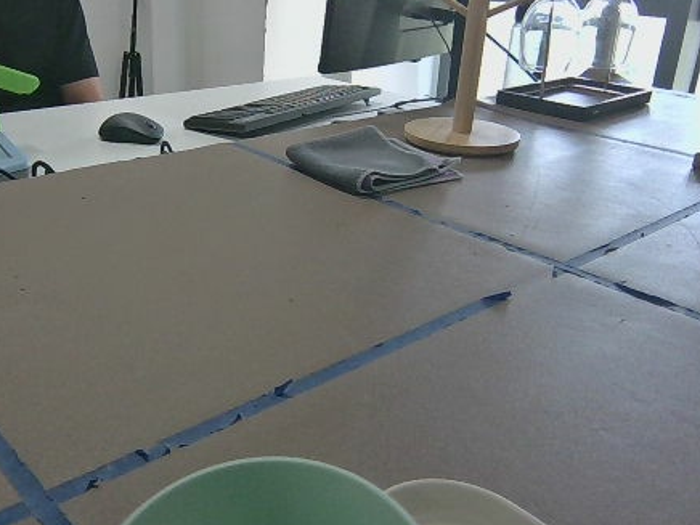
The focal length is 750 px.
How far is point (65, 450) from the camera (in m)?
0.329
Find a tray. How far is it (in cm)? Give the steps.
Location: (575, 98)
Edges: (496, 98), (649, 98)
Apparent size = 649 − 496 = 153 px
True size ≈ 22.3 cm
Depth = focal length × true size / apparent size = 750 × 22.3 / 153 = 109.3 cm
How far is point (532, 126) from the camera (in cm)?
93.8
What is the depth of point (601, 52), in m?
1.103
